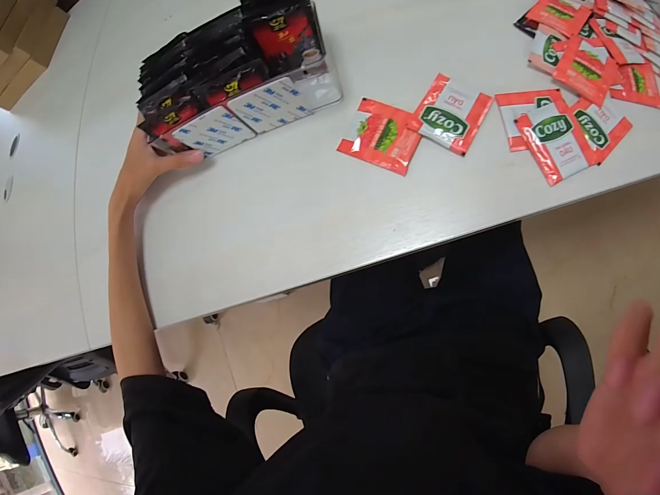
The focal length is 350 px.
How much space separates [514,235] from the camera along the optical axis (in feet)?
1.792

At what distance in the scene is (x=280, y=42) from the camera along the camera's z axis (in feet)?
1.050

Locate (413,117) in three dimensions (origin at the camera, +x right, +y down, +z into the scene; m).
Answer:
(0.079, -0.130, 0.329)

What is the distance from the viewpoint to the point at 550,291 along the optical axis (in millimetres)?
919

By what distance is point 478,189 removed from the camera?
12.21 inches

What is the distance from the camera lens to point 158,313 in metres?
0.392

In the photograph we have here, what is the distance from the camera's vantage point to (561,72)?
28.1 centimetres

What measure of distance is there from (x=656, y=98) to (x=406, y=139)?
1.034ft

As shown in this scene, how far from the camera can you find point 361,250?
33.7 cm

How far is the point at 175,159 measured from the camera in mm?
367

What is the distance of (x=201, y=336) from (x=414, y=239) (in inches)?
40.78

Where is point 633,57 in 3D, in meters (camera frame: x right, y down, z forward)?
(0.341, -0.234, 0.254)

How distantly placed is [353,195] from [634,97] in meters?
0.345

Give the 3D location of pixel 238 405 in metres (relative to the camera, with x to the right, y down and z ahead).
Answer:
(-0.170, 0.270, 0.561)

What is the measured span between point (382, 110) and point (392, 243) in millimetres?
138

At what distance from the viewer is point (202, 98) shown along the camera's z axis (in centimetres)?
30.2

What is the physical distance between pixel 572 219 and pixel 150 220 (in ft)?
3.435
